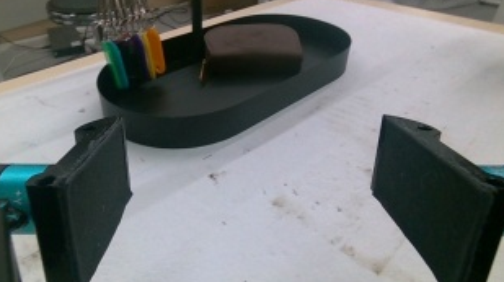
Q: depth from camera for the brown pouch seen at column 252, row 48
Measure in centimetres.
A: 37.8 cm
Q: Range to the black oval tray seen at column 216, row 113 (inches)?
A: 10.7 in
